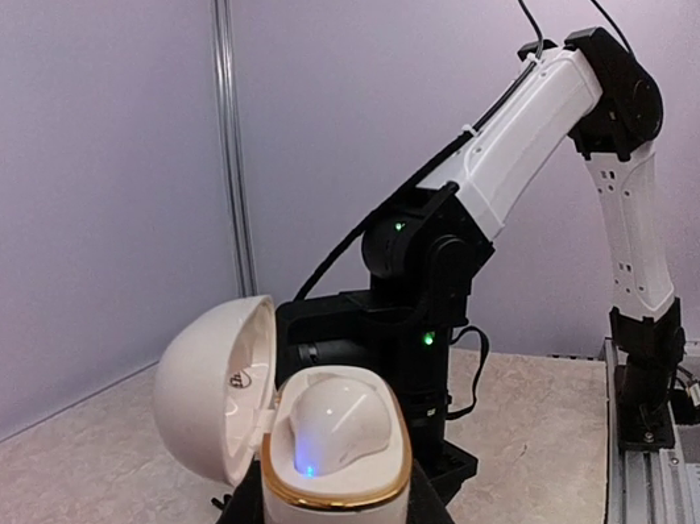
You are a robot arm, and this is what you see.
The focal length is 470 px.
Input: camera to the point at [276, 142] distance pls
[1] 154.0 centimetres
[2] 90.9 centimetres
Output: [2] 90.9 centimetres
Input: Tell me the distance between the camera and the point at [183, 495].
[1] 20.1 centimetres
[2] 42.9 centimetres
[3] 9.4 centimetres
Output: [2] 42.9 centimetres
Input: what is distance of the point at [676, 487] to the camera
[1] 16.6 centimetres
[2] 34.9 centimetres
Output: [2] 34.9 centimetres
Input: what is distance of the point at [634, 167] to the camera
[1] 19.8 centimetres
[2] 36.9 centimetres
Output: [2] 36.9 centimetres
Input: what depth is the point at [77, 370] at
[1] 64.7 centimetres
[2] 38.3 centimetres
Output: [1] 64.7 centimetres
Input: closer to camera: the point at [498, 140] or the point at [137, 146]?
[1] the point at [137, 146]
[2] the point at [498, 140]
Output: [2] the point at [498, 140]
